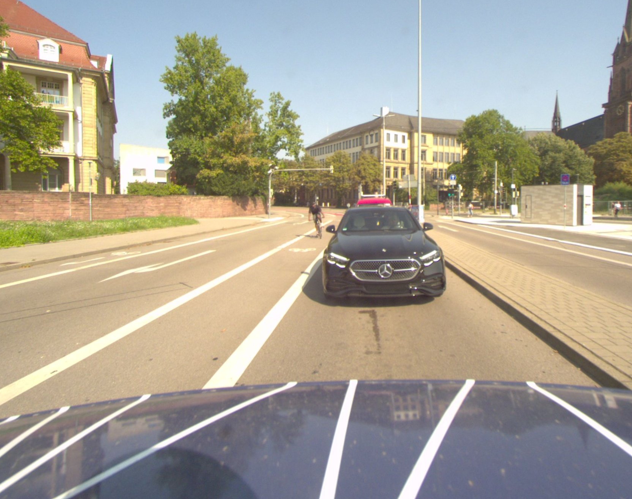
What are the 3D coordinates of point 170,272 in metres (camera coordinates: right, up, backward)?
(-3.68, -0.52, -9.56)

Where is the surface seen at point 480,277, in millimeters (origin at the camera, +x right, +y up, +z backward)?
(3332, -562, -6695)

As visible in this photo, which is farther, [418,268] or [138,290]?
[138,290]

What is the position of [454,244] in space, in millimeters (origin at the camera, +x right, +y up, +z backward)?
(4867, 167, -11604)

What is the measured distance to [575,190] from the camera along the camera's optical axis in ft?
67.6

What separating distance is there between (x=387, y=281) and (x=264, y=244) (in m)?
10.7

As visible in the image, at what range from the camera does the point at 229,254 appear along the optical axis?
12291mm

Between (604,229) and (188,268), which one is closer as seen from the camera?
(188,268)

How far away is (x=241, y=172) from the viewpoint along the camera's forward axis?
39003 millimetres

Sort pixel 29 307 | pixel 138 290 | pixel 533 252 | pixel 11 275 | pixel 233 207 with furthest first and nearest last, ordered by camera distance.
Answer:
pixel 233 207 → pixel 533 252 → pixel 11 275 → pixel 138 290 → pixel 29 307

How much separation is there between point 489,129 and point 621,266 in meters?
65.6

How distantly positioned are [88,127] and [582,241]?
44657 millimetres

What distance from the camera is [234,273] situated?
8.95 m

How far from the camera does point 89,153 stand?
3848 centimetres

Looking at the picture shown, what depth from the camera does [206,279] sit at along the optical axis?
839 cm

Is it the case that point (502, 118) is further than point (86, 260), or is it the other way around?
point (502, 118)

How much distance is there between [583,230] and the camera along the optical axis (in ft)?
62.2

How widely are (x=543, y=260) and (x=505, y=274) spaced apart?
11.2ft

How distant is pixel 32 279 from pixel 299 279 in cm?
663

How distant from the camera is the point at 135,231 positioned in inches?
765

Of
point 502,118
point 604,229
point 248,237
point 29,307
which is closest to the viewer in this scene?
point 29,307

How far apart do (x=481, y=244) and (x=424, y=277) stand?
9.00 meters

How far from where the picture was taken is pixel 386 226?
8.30 m
